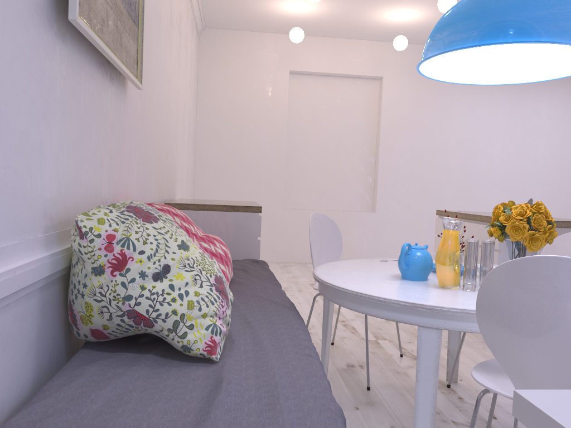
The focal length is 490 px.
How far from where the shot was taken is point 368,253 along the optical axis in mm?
6570

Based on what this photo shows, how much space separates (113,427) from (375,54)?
6170mm

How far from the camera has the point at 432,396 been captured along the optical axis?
1.59m

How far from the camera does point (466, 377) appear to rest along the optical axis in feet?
8.74

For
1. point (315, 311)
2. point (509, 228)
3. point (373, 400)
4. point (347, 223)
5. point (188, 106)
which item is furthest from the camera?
point (347, 223)

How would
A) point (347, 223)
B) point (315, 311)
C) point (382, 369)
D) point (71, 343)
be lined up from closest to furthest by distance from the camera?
point (71, 343) → point (382, 369) → point (315, 311) → point (347, 223)

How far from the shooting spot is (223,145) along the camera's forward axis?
6.29m

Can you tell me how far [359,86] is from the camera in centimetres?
657

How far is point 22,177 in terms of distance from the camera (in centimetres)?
117

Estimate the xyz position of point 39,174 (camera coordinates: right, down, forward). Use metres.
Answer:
(-0.63, -0.10, 1.27)

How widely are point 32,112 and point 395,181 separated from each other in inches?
225

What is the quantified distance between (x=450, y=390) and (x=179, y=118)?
3.14 meters

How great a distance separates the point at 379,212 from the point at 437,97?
5.59 ft

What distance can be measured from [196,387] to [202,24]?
556 cm

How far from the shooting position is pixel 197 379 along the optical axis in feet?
4.12

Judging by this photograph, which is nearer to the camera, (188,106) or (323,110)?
(188,106)

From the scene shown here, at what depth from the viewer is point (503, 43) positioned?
4.58ft

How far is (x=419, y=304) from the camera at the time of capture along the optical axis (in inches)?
61.8

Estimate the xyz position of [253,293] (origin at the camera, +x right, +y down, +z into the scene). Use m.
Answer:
(-0.15, 0.37, 2.29)

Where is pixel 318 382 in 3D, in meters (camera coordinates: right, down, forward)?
(0.08, 0.44, 1.28)

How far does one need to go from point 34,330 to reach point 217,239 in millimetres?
1058

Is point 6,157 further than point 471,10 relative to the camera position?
No

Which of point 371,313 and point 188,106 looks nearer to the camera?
point 371,313
